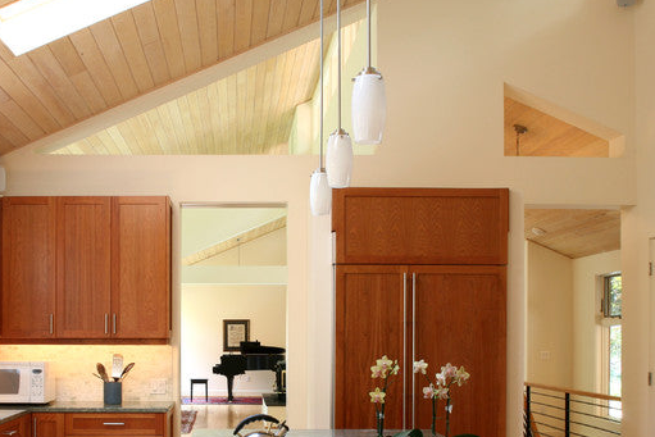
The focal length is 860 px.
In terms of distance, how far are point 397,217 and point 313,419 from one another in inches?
57.7

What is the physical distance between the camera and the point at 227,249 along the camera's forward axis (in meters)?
14.7

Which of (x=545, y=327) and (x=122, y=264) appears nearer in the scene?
(x=122, y=264)

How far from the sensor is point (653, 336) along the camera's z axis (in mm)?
5948

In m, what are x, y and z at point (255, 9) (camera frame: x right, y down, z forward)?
(-0.44, -1.26, 5.16)

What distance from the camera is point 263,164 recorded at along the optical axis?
6.01 m

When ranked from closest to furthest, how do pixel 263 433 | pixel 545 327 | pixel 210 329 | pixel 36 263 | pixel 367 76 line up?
pixel 367 76 → pixel 263 433 → pixel 36 263 → pixel 545 327 → pixel 210 329

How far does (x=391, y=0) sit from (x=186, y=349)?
10809mm

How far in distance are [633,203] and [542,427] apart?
4759 mm

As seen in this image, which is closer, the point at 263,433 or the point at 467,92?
the point at 263,433

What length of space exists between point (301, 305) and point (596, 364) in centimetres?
551

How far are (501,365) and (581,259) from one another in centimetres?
562

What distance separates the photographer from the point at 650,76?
19.9 ft

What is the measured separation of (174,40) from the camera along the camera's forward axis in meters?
5.07

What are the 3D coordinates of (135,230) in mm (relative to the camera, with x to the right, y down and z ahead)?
(-1271, 76, 5575)

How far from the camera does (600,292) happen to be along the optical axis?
33.3 ft

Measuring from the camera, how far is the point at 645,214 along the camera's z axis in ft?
20.0

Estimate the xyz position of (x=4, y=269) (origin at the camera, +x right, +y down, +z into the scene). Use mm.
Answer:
(-2124, 338, 5467)

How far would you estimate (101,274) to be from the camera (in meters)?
5.51

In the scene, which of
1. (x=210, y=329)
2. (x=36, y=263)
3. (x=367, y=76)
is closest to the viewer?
(x=367, y=76)

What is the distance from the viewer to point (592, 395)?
7.01m

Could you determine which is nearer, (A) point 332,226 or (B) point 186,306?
(A) point 332,226

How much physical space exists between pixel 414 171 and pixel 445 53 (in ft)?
2.80
